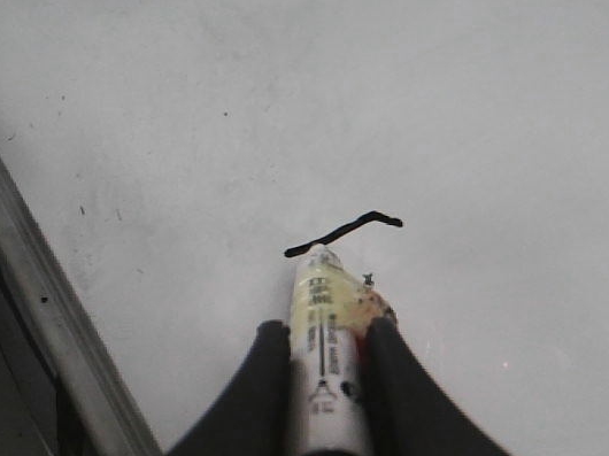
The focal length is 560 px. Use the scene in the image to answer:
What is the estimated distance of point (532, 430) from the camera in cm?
17.4

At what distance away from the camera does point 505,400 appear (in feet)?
0.585

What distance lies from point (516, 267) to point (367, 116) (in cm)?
7.7

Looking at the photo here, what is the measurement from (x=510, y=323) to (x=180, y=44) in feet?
0.579

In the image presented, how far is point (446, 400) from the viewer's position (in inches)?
3.31

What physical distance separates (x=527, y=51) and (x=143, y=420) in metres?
0.191

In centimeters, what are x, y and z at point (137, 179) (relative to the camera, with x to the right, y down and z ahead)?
(-7.0, -2.0, 23.8)

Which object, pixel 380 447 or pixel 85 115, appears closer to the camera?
pixel 380 447

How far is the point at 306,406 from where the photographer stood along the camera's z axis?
3.55 inches

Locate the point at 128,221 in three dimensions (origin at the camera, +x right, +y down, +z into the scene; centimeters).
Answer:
(-7.2, -0.3, 23.5)

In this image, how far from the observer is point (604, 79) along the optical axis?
7.10 inches

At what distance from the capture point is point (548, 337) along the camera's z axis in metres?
0.177

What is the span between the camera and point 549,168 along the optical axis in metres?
0.183

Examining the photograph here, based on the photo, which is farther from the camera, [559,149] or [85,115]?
[85,115]

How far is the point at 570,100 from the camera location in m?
0.183

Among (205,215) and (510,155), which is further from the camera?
(205,215)

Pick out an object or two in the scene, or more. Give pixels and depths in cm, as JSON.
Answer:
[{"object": "white marker", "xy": [322, 365], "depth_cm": 9.7}]

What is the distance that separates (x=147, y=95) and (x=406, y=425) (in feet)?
0.675
